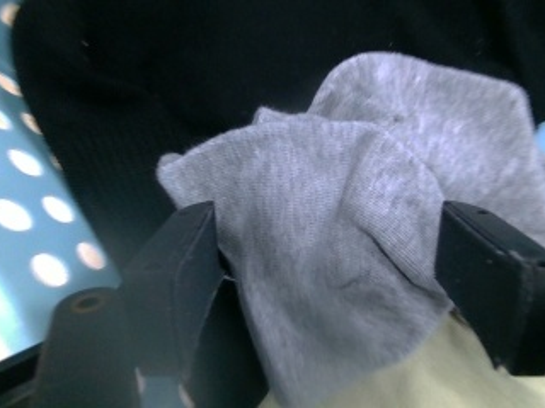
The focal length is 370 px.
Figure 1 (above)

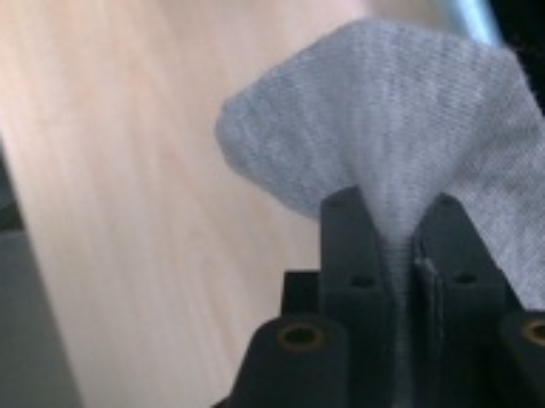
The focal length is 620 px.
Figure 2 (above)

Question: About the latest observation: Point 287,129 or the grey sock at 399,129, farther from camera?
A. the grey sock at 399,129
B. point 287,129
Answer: B.

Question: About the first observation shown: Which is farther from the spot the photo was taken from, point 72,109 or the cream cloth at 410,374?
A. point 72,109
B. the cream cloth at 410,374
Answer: B.

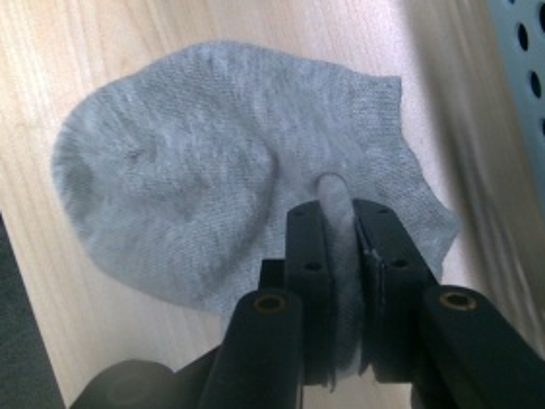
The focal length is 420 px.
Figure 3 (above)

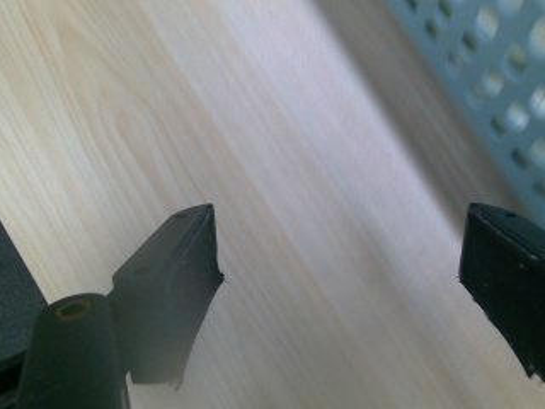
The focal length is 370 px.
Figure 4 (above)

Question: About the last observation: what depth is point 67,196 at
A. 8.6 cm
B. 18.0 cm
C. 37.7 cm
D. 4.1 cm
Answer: B.

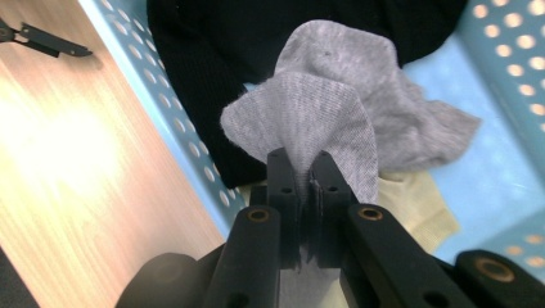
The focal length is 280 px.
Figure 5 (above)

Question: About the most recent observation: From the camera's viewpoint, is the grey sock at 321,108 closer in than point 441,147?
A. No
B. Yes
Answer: B.

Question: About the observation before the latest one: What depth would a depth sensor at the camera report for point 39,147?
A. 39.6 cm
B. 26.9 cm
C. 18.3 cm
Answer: C.

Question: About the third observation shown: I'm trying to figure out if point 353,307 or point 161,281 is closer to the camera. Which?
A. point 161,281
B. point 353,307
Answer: B.

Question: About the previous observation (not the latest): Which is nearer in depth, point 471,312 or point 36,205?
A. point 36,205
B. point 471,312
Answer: B.

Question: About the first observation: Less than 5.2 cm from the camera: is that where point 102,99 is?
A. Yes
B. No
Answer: B.

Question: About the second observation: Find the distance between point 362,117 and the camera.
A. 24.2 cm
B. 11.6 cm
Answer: B.

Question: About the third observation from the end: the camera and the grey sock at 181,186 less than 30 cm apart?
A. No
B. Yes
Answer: B.

